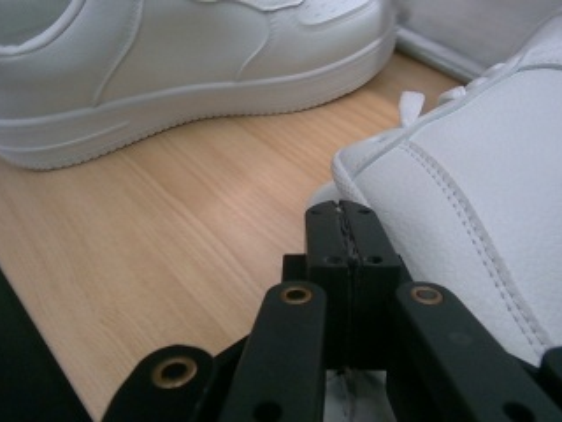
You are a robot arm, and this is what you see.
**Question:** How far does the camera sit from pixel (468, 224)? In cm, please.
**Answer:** 11.9

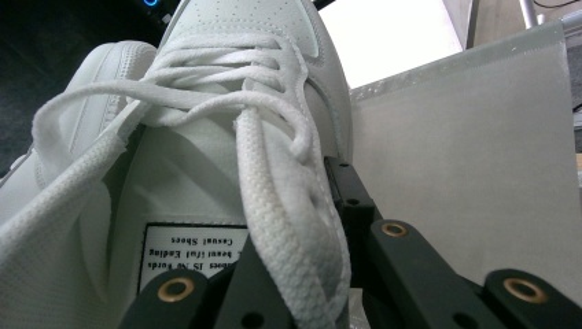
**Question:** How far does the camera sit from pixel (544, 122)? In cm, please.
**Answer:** 19.2

